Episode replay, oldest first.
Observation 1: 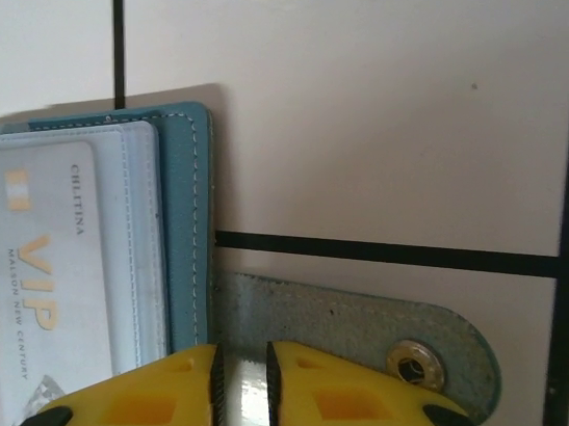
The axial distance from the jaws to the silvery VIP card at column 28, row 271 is 28 mm.
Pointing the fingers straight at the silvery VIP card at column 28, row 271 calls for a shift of 61 mm left and 6 mm up.
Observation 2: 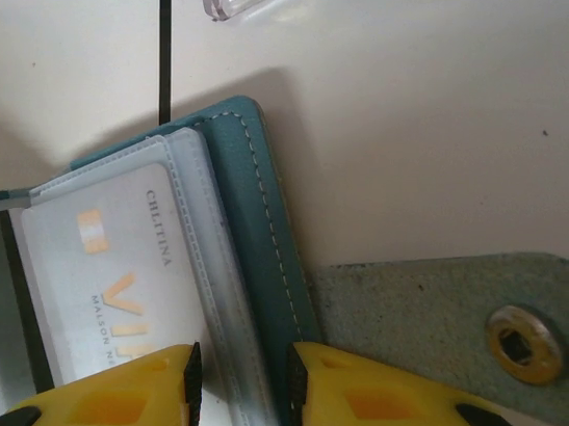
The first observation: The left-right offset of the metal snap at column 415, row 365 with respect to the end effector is 35 mm right.
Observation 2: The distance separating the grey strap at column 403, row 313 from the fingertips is 36 mm.
